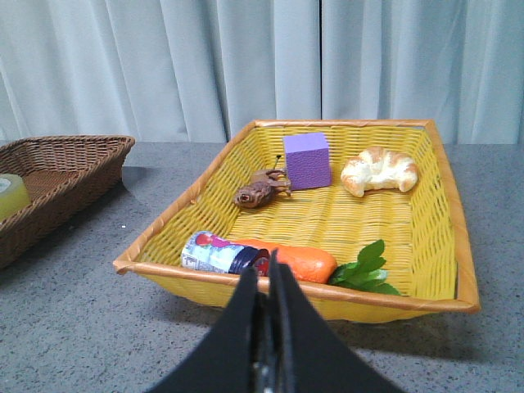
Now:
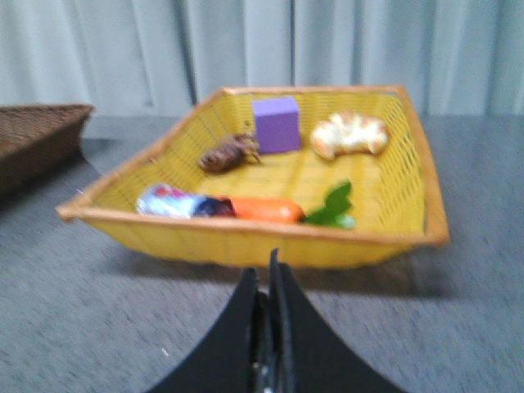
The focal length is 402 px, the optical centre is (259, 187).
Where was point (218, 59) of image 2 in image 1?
[249, 88]
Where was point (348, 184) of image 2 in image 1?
[381, 242]
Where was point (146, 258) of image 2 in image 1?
[188, 301]
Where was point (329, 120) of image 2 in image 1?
[359, 158]
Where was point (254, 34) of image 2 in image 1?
[284, 65]
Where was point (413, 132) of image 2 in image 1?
[442, 176]
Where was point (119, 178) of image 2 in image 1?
[163, 225]
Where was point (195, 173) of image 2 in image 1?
[230, 211]
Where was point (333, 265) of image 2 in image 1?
[367, 320]
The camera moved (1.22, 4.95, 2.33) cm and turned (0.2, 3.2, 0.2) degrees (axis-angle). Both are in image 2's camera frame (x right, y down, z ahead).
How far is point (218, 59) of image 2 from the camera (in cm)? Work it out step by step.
Match in image 1: (249, 88)
Lens distortion: small
Without the rotation = (249, 88) rotated by (-0.2, -3.2, -0.2) degrees = (226, 89)
Disparity in y = 89 - 59 = 30 px
Pixels from centre = 89 - 187 = -98 px
Depth = (focal length * move down - pixels from centre * move ahead) / disparity = (402 * 4.95 - (-98) * 2.33) / 30 = (1989.9 - (-228.34)) / 30 = 2218.24 / 30 = 73.9 cm
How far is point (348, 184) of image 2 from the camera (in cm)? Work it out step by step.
Match in image 1: (381, 242)
Lens distortion: small
Without the rotation = (381, 242) rotated by (-0.2, -3.2, -0.2) degrees = (357, 242)
Disparity in y = 242 - 184 = 58 px
Pixels from centre = 242 - 187 = 55 px
Depth = (focal length * move down - pixels from centre * move ahead) / disparity = (402 * 4.95 - 55 * 2.33) / 58 = (1989.9 - 128.15) / 58 = 1861.75 / 58 = 32.1 cm
